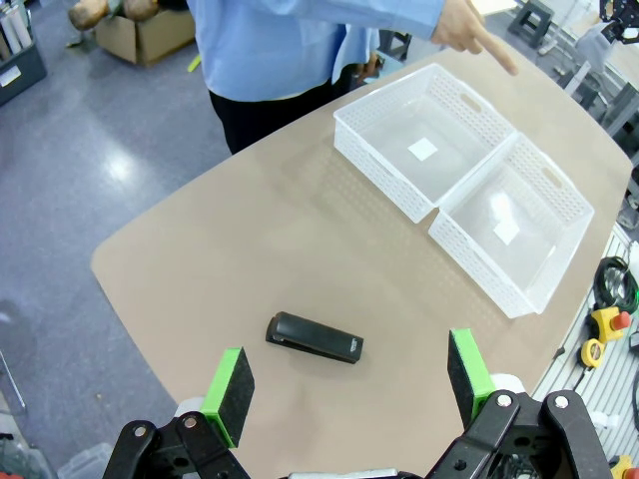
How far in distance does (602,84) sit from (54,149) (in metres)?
4.391

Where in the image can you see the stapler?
[315, 338]

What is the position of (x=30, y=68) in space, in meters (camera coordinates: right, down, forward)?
(-1.988, -1.215, 1.671)

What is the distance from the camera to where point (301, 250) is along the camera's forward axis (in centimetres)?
51.0

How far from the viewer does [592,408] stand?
1.938 feet

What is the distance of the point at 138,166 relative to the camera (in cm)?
158.1

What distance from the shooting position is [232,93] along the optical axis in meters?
0.614

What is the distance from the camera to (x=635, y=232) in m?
1.743

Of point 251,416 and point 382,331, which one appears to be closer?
point 251,416

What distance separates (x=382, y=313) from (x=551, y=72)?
10.094 feet

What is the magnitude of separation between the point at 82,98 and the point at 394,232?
2157 mm

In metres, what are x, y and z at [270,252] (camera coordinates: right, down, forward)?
(-0.071, 0.010, 0.503)

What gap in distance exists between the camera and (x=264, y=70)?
0.574 metres

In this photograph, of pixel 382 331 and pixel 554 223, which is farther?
pixel 554 223

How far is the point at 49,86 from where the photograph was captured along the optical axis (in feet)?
5.817

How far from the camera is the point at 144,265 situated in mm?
467

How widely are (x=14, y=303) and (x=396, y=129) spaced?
1.690 meters

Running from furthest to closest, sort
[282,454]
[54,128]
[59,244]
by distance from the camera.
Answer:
1. [54,128]
2. [59,244]
3. [282,454]
